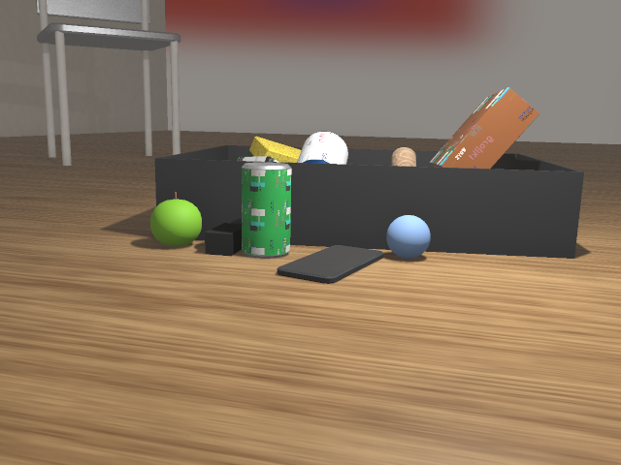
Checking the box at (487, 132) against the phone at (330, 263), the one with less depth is the phone.
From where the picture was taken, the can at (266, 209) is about 76.6 centimeters away.
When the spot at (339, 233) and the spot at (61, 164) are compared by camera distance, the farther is the spot at (61, 164).
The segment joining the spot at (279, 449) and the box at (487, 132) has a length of 72.6 centimeters.
